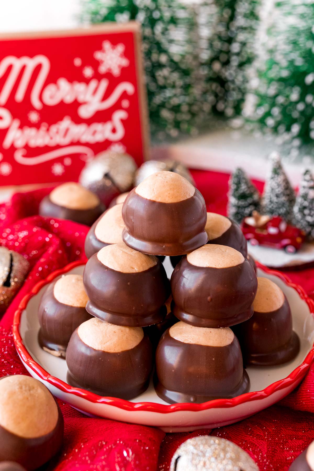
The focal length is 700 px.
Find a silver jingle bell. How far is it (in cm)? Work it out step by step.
Position in the image: (110, 170)
Opposite edges: (80, 173), (136, 168)
Size in the image = sqrt((136 - 80)^2 + (173 - 168)^2) = 56 px
Physical size: about 3.1 cm
Depth = focal length * physical size / size in the image = 700 * 3.1 / 56 = 38.8 cm
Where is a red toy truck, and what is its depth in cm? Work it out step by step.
Position in the image: (272, 233)
Opposite edges: (242, 223), (302, 241)
Size in the image = sqrt((302 - 242)^2 + (241 - 223)^2) = 63 px
Physical size: about 3.1 cm
Depth = focal length * physical size / size in the image = 700 * 3.1 / 63 = 34.4 cm
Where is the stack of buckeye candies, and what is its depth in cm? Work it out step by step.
Position in the image: (147, 297)
Opposite edges: (157, 392), (175, 173)
Size in the image = sqrt((175 - 157)^2 + (392 - 173)^2) = 220 px
Physical size: about 7.8 cm
Depth = focal length * physical size / size in the image = 700 * 7.8 / 220 = 24.8 cm
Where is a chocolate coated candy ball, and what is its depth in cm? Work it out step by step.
Position in the image: (198, 365)
Opposite edges: (156, 362), (243, 369)
Size in the image = sqrt((243 - 156)^2 + (369 - 362)^2) = 87 px
Physical size: about 3.1 cm
Depth = focal length * physical size / size in the image = 700 * 3.1 / 87 = 24.9 cm
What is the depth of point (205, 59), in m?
0.448
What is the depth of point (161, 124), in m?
0.458
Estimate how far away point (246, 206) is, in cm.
36.3
